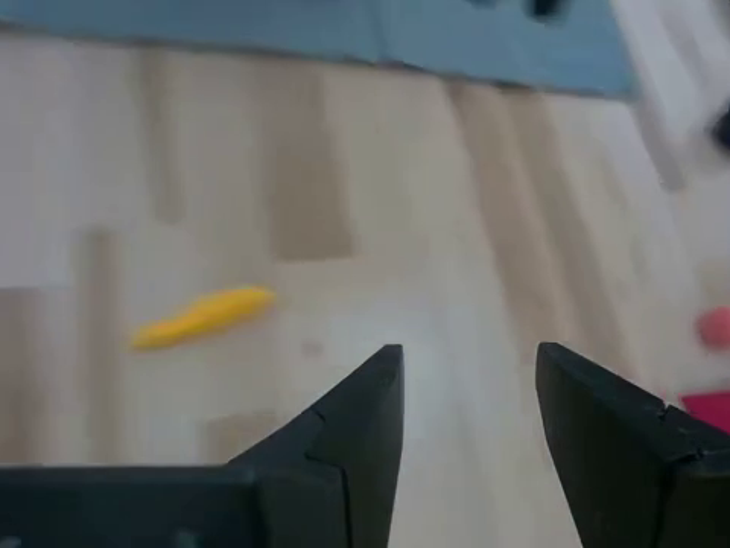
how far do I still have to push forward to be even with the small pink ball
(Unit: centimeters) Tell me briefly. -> About 21.4cm.
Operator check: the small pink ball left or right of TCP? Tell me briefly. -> For the small pink ball, it's right.
